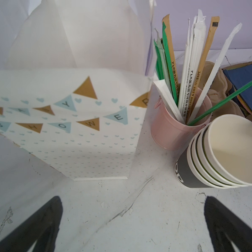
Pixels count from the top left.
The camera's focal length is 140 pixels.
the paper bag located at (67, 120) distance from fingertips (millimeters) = 70
